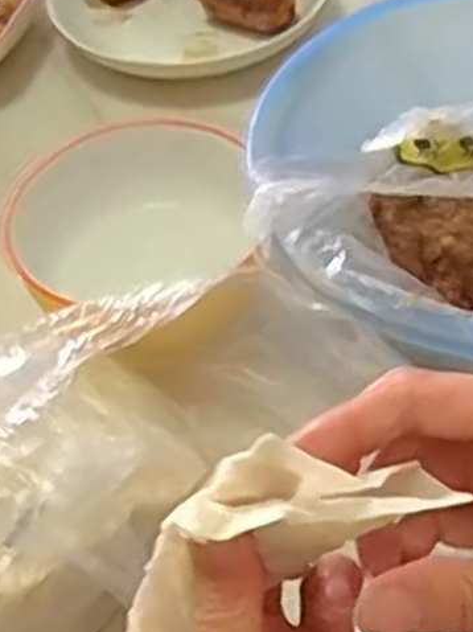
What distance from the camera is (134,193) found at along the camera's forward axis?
52.8cm

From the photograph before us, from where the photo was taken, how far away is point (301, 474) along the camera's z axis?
0.853 feet

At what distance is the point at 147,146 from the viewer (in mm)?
532

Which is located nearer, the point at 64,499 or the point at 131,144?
the point at 64,499

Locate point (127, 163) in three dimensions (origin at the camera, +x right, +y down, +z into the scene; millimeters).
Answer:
(-57, -80, 529)

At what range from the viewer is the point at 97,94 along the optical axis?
0.619 meters

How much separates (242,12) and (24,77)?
141mm

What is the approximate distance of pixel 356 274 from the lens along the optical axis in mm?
389

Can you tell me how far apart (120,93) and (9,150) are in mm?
76

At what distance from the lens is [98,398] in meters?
0.406

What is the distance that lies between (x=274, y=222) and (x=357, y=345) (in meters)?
0.063

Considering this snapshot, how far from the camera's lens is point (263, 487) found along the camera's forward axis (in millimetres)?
262

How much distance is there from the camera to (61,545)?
346 mm

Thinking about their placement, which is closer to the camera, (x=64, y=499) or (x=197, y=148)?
(x=64, y=499)

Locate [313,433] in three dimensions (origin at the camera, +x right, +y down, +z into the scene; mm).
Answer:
(22, 34, 285)

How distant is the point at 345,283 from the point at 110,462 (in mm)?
113

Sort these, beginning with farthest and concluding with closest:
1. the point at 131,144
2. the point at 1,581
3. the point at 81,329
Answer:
1. the point at 131,144
2. the point at 81,329
3. the point at 1,581

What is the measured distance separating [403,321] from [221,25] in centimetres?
32.7

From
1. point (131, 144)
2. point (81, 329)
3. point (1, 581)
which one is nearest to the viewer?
point (1, 581)

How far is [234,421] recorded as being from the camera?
1.479 feet

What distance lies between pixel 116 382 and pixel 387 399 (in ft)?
0.527

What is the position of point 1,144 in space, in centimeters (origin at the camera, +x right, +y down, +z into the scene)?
(-13.8, -10.1, 60.0)
